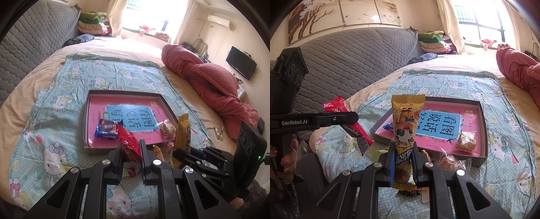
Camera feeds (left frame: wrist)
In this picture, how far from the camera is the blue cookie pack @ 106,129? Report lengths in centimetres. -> Somewhere near 25.5 centimetres.
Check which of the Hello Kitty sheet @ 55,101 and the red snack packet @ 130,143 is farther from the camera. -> The Hello Kitty sheet.
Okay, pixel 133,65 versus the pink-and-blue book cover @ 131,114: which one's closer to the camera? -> The pink-and-blue book cover @ 131,114 is nearer.
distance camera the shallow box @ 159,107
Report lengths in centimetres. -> Depth: 42.0 centimetres.
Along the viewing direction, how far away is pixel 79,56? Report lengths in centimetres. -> 54.5 centimetres or so.
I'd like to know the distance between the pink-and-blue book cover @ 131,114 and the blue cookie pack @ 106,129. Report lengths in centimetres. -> 12.1 centimetres or so.
